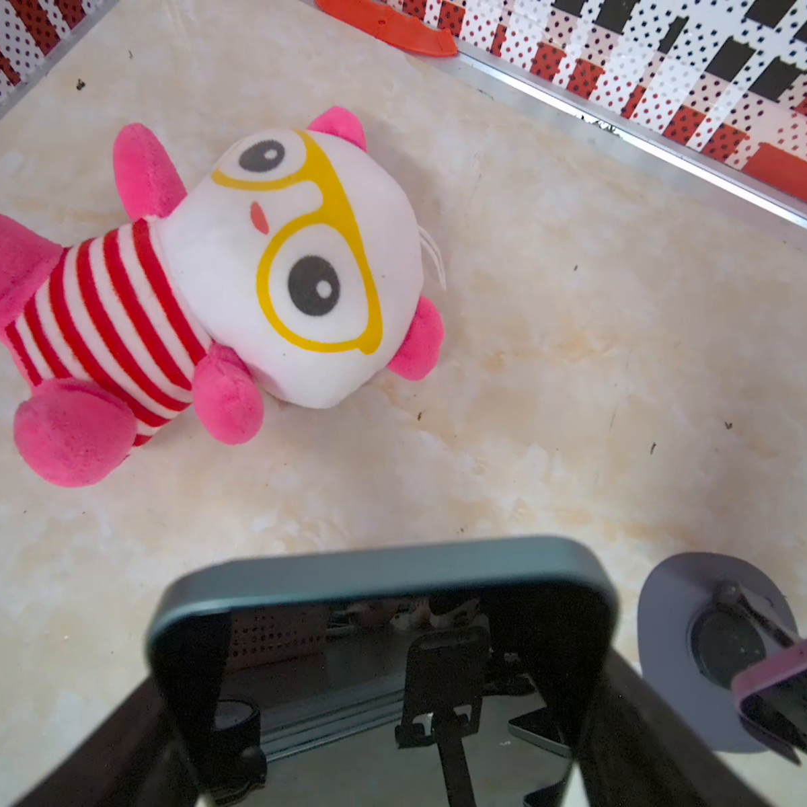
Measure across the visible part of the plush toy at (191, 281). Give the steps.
Actual size ≈ 17.8 cm
Opposite edges: (9, 348), (409, 203)
Apparent size = √((409 − 9)² + (348 − 203)²) = 425 px
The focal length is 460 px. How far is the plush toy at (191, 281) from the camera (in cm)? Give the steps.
Distance = focal length × actual size ÷ apparent size = 460 × 17.8 ÷ 425 = 19.3 cm
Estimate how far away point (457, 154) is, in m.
0.297
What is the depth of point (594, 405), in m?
0.254
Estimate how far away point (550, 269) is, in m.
0.277
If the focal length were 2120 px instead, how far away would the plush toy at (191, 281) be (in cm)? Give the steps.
Distance = focal length × actual size ÷ apparent size = 2120 × 17.8 ÷ 425 = 88.8 cm
